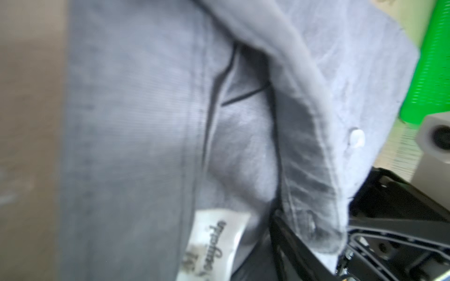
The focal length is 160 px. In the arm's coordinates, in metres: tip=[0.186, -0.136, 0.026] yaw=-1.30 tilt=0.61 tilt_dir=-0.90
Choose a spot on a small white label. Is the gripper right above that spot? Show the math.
Small white label: pixel (219, 224)
Going straight down, the gripper lands at: (214, 226)
Gap right in the image: about -0.003 m
Gap up in the image: about 0.009 m
Image right, in the arm's axes = (cos(yaw), sin(yaw)) = (cos(-1.30), sin(-1.30)) = (0.267, -0.964)
Image up, in the arm's axes = (-sin(yaw), cos(yaw)) = (0.964, 0.267)
Move = gap right * image right + gap up * image up = -0.003 * (0.267, -0.964) + 0.009 * (0.964, 0.267) = (0.008, 0.005) m
Goal = tip + move = (0.186, -0.136) + (0.008, 0.005) = (0.194, -0.131) m
Length of the move = sqrt(0.008^2 + 0.005^2) = 0.009 m
Lined up (within 0.02 m)? 0.009 < 0.02, so yes
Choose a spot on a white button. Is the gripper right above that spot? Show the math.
White button: pixel (357, 142)
Going straight down, the gripper lands at: (214, 226)
Gap right in the image: about 0.124 m
Gap up in the image: about 0.036 m
Image right, in the arm's axes = (cos(yaw), sin(yaw)) = (cos(-1.30), sin(-1.30)) = (0.267, -0.964)
Image up, in the arm's axes = (-sin(yaw), cos(yaw)) = (0.964, 0.267)
Move = gap right * image right + gap up * image up = 0.124 * (0.267, -0.964) + 0.036 * (0.964, 0.267) = (0.068, -0.110) m
Goal = tip + move = (0.186, -0.136) + (0.068, -0.110) = (0.254, -0.246) m
Length of the move = sqrt(0.068^2 + (-0.110)^2) = 0.129 m
Lined up (within 0.02 m)? 0.129 >= 0.02, so no
